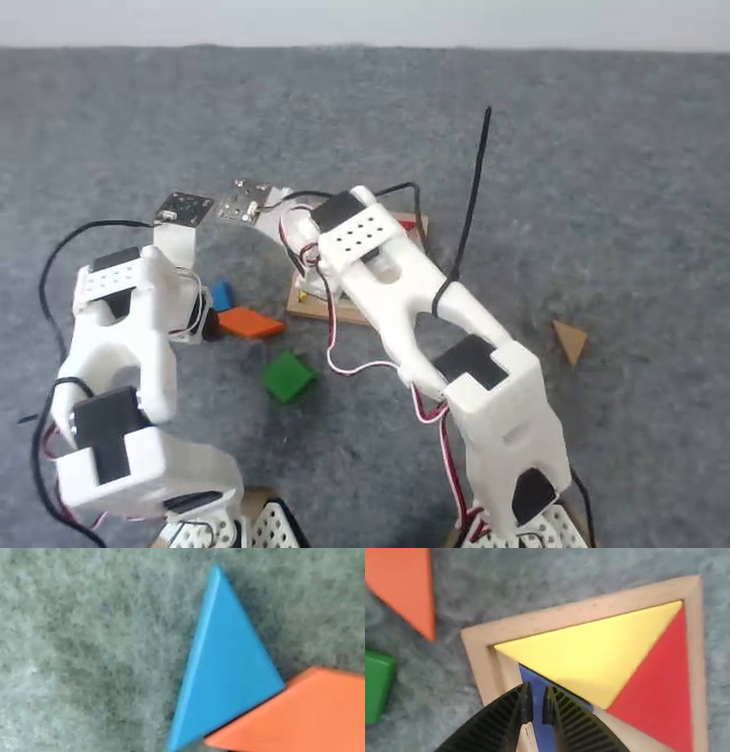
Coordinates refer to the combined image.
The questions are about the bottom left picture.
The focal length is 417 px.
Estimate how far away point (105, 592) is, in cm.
10.0
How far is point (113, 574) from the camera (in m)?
0.10
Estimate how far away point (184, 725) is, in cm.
10.5
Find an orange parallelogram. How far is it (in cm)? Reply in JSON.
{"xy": [347, 722], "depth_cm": 10.5}
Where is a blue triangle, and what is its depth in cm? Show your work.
Pixel: (227, 668)
Edge pixels: (188, 658), (284, 682)
Apparent span = sqrt((284 - 188)^2 + (682 - 658)^2) = 99 px
True span ≈ 2.4 cm
Depth = focal length * true span / apparent span = 417 * 2.4 / 99 = 10.1 cm
